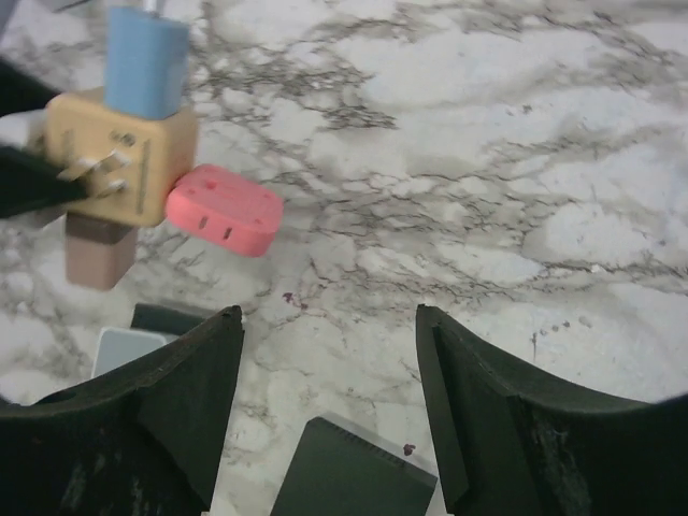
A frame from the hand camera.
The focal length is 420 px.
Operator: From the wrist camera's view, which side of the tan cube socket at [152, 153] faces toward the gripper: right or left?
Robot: Right
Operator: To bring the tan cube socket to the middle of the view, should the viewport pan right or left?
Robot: Left
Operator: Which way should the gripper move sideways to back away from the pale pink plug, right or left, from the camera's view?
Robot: Right
